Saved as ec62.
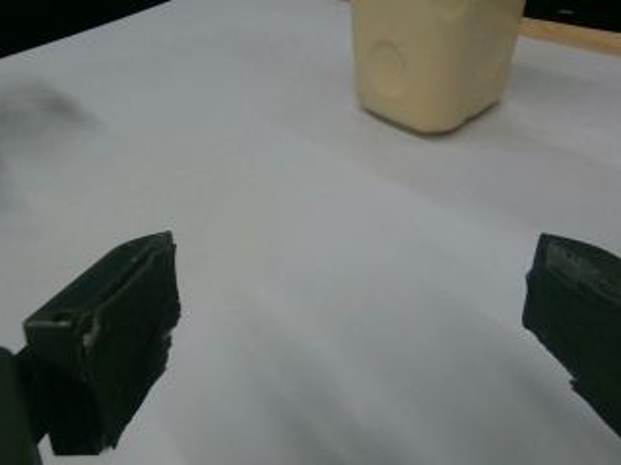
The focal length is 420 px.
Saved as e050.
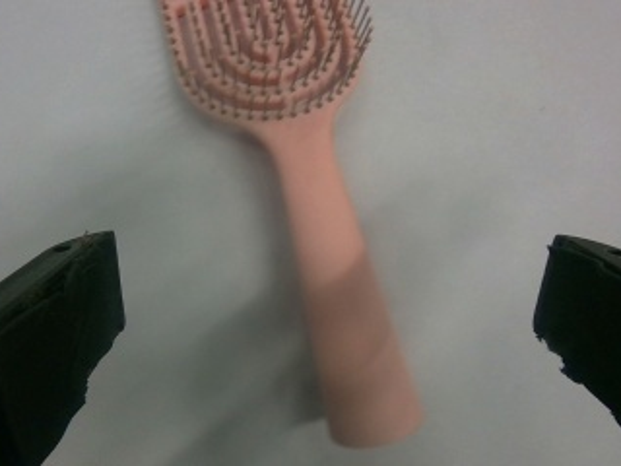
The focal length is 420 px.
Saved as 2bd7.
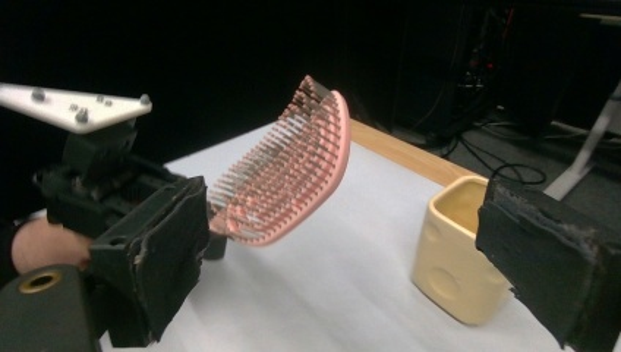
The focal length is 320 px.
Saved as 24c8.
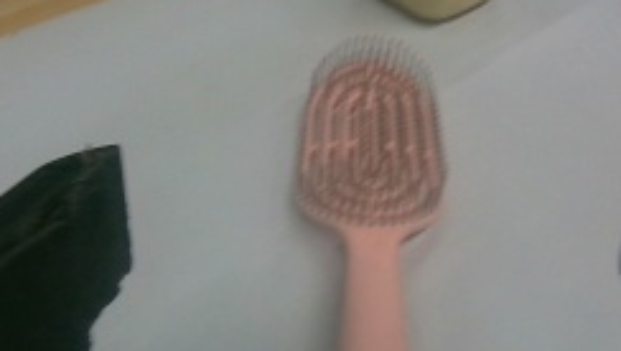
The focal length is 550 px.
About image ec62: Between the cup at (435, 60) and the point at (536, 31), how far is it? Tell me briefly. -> Around 9.8 inches.
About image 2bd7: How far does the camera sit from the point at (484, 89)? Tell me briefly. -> The point at (484, 89) sits about 69.3 inches away.
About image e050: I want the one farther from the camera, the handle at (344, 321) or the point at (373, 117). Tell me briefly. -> The point at (373, 117) is deeper.
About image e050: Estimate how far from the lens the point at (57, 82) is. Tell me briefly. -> Roughly 6.1 inches.
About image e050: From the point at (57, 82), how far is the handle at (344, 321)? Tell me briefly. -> Roughly 5.4 inches in a straight line.
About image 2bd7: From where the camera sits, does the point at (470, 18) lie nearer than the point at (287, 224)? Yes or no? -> No.
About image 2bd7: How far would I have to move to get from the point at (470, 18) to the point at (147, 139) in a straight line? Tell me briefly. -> About 54.3 inches apart.
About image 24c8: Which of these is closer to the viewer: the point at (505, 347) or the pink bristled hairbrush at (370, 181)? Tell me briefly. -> Looks like the point at (505, 347).
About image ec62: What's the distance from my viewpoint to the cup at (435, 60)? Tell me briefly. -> Approximately 9.0 inches.
